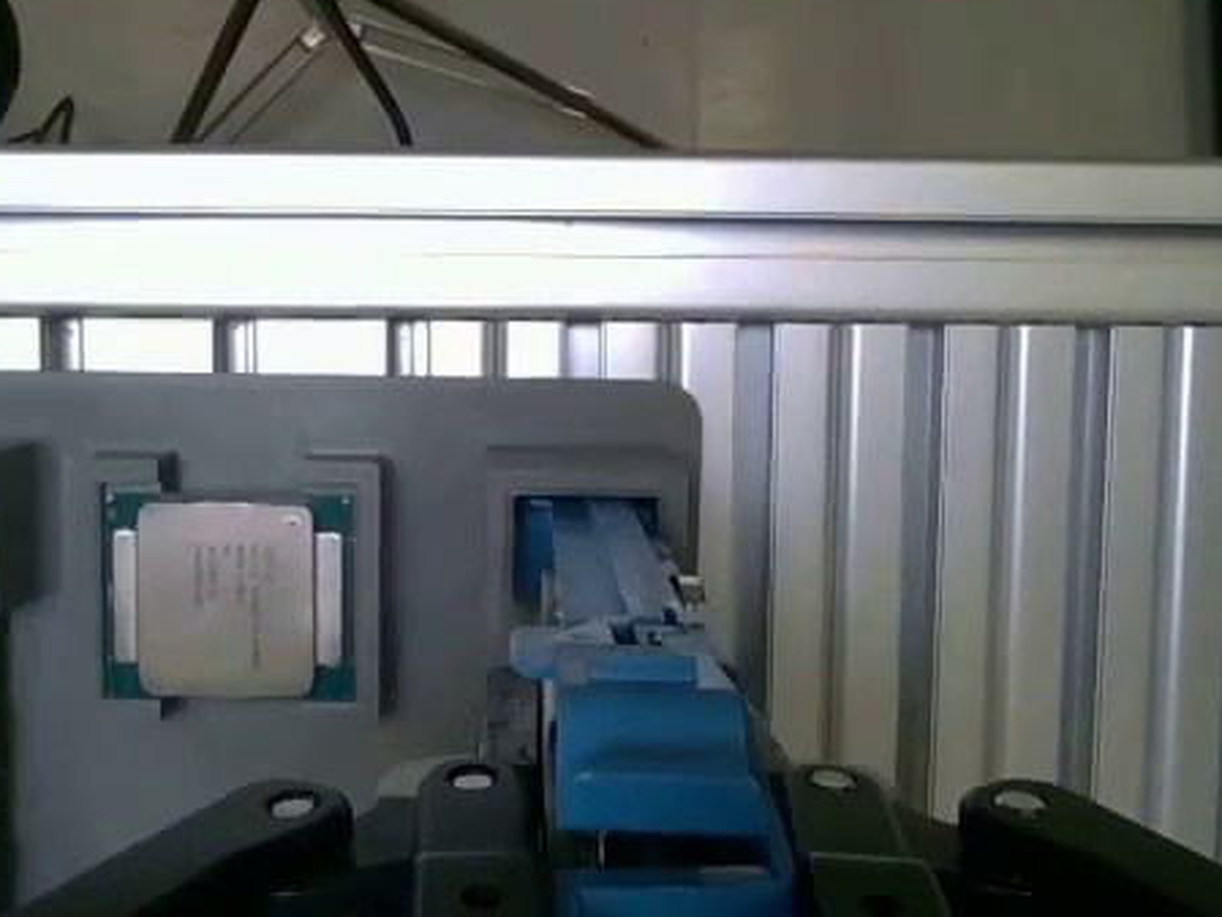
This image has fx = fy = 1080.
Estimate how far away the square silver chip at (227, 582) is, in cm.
23.3
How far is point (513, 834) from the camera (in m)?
0.10
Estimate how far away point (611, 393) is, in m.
0.24
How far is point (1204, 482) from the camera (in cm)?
26.0
